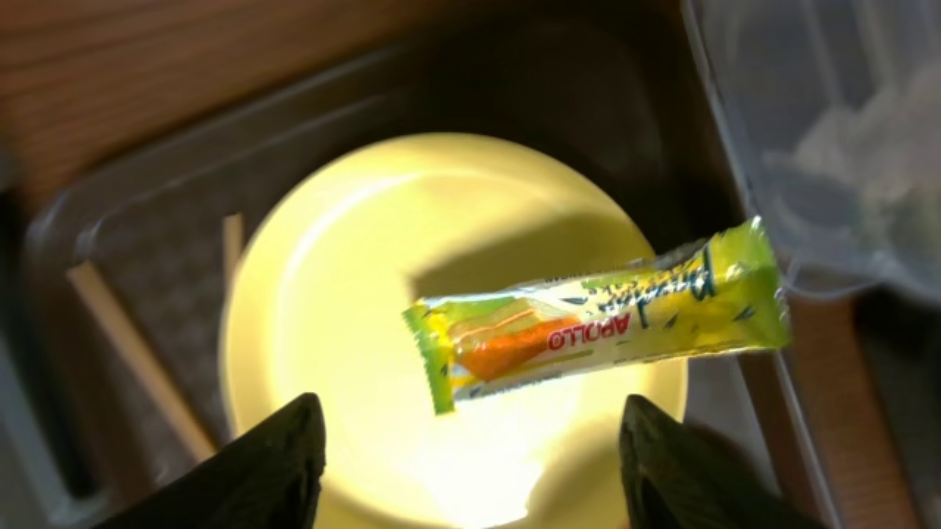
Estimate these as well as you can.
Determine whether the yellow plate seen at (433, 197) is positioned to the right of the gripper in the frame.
Nope

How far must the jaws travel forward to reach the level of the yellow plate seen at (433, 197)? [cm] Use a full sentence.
The approach depth from the fingertips to the yellow plate seen at (433, 197) is about 12 centimetres.

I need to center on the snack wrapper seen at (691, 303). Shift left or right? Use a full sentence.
To bring the tool in line with the snack wrapper seen at (691, 303), nudge it right.

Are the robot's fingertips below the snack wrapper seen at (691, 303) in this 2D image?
Yep.

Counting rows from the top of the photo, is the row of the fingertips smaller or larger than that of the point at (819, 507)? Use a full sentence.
The row number is smaller for the fingertips.

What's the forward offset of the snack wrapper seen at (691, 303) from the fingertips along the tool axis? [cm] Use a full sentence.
To be level with the snack wrapper seen at (691, 303), the gripper must still advance 7 centimetres.

